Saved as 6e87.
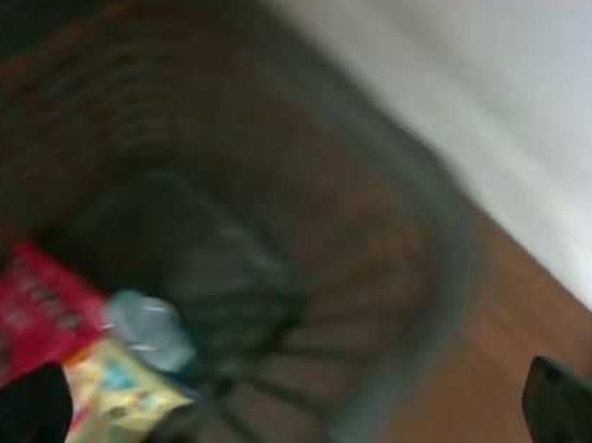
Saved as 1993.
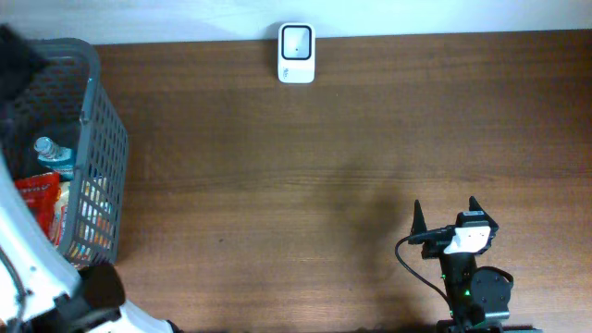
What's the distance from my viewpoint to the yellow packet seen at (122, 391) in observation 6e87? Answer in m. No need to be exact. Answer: 0.38 m
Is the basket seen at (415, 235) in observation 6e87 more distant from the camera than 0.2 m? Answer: yes
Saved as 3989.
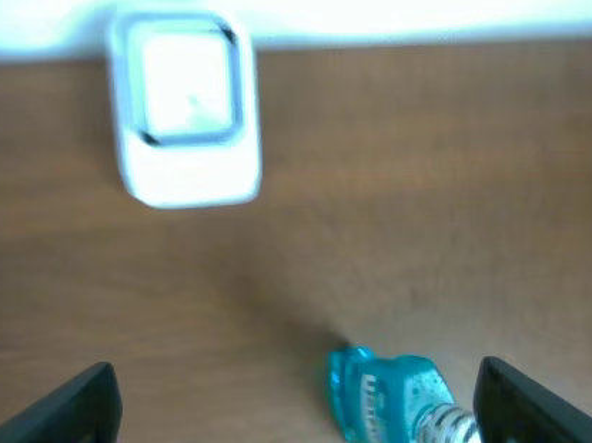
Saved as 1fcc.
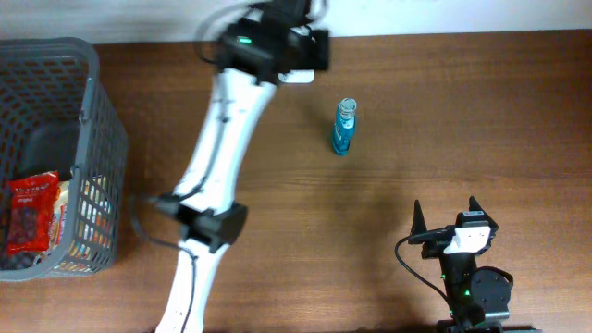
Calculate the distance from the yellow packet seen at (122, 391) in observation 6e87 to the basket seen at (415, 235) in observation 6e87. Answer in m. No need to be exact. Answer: 0.33 m
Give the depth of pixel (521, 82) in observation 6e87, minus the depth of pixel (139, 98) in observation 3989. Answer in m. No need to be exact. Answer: 0.14 m
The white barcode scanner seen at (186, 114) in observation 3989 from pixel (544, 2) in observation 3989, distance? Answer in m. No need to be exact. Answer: 0.36 m
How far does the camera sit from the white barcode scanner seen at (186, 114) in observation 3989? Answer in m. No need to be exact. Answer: 0.33 m
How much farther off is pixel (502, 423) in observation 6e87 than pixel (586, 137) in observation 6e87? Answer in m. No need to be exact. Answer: 0.07 m
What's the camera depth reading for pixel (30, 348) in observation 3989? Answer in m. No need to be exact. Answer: 0.34 m
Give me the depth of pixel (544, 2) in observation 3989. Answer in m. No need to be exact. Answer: 0.44 m
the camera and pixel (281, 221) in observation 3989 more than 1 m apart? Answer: no
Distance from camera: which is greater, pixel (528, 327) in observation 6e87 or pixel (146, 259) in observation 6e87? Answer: pixel (528, 327) in observation 6e87
